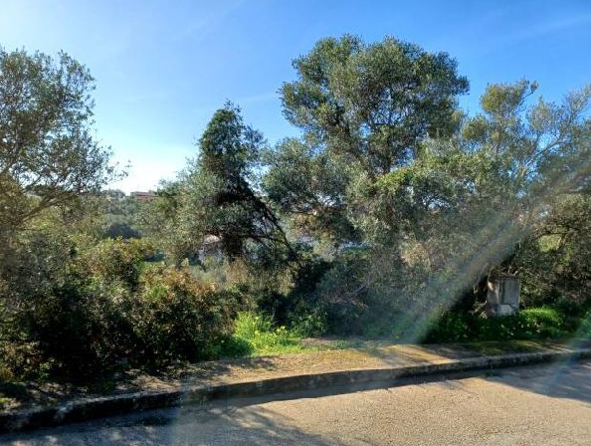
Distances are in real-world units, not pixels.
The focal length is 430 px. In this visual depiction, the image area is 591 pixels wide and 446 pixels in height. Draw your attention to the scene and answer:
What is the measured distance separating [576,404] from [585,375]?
4.60ft

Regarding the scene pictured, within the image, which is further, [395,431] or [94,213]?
[94,213]

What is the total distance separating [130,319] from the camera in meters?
4.85

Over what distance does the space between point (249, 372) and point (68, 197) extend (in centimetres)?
294

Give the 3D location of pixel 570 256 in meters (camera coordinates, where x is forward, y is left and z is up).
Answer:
(8.84, -5.67, -0.69)

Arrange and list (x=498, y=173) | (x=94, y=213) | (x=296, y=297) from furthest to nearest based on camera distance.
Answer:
(x=296, y=297) → (x=498, y=173) → (x=94, y=213)

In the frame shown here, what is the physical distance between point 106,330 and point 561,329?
824 cm

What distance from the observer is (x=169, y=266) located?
7441 mm

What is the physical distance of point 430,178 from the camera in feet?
21.6

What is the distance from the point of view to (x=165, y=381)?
4145mm

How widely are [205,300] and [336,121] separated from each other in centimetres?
487

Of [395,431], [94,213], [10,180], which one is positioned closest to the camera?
[395,431]

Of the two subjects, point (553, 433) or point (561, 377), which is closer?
point (553, 433)

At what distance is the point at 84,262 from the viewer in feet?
18.4

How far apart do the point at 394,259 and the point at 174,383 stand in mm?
4342

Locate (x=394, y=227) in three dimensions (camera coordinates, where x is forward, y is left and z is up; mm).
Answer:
(6992, -1610, -72)

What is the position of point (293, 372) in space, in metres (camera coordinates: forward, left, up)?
(4.59, 0.03, -1.60)

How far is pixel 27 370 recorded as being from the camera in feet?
14.3

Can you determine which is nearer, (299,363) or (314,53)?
(299,363)

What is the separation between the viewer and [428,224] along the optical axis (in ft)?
22.3

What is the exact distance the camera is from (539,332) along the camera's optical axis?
794cm

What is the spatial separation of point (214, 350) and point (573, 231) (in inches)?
291

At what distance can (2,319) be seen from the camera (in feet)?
13.5
